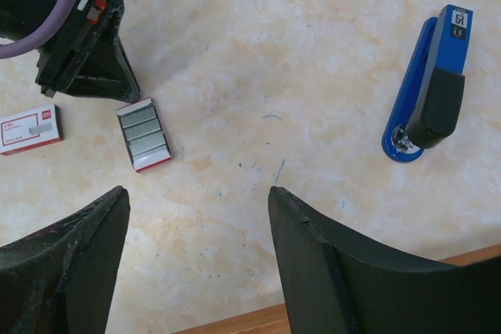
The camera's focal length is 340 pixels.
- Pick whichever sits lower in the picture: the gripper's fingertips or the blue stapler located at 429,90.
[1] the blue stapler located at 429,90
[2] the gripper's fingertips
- [2]
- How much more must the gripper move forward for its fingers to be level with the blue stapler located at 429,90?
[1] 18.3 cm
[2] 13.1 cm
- [2]
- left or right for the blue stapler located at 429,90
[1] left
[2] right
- [2]
